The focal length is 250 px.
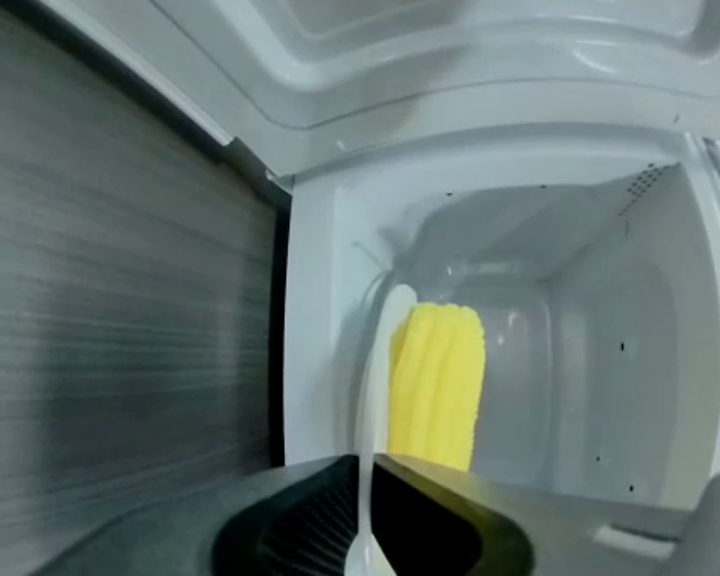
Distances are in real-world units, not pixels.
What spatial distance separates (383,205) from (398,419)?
12.1 cm

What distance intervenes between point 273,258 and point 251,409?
3.37 inches

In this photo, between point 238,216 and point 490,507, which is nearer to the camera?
point 490,507

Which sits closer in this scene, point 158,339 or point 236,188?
point 158,339

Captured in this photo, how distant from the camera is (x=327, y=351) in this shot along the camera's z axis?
0.12 meters

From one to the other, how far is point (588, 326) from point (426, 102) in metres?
0.27

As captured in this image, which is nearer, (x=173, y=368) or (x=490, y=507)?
(x=490, y=507)

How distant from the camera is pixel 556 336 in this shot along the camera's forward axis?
0.870ft

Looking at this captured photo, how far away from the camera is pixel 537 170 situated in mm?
113

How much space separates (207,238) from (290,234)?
0.141ft

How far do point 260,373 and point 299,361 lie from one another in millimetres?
27

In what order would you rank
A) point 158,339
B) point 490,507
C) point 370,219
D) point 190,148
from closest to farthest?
point 490,507 < point 158,339 < point 190,148 < point 370,219

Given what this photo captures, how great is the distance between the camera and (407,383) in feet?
0.41

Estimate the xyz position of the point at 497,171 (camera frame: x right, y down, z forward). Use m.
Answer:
(0.069, -0.062, 0.120)

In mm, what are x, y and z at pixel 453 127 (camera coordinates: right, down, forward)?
(40, -72, 103)

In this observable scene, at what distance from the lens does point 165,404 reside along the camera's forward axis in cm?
7.8

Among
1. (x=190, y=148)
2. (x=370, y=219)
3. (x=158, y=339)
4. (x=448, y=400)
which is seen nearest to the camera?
(x=158, y=339)

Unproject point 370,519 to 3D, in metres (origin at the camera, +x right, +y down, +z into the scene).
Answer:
(0.004, 0.096, 0.080)

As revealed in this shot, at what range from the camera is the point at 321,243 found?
0.428 ft

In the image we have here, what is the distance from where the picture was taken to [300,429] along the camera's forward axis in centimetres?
10.9

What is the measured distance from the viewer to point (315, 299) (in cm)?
12.4

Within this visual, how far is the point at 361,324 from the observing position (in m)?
0.14

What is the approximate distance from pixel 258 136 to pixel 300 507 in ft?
0.48
